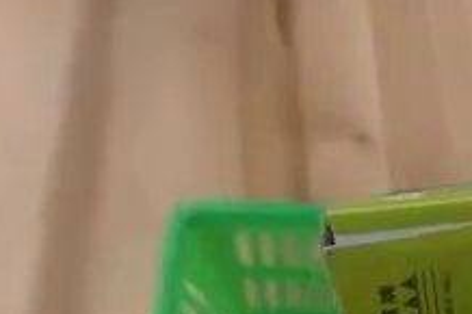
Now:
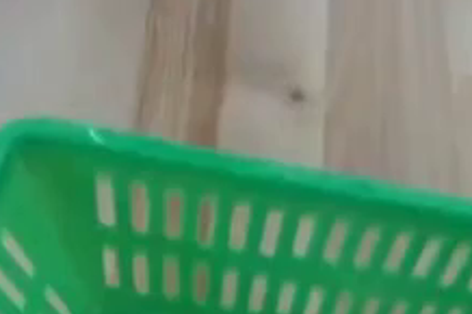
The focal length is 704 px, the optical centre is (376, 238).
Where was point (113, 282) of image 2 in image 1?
[254, 302]
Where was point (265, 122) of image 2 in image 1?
[340, 163]
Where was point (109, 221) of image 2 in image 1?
[248, 261]
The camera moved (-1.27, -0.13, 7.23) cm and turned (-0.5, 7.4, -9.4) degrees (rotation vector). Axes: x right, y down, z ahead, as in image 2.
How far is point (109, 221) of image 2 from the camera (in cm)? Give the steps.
Match in image 1: (248, 261)
Lens distortion: small
Without the rotation = (248, 261) rotated by (0.5, -7.4, 9.4) degrees = (150, 226)
Disparity in x = 150 - 109 = 41 px
Pixels from centre = 150 - 376 = -226 px
Depth = (focal length × move right - pixels from centre × move ahead) / disparity = (704 × (-1.27) - (-226) × 7.23) / 41 = (-894.08 - (-1633.98)) / 41 = 739.9 / 41 = 18.0 cm
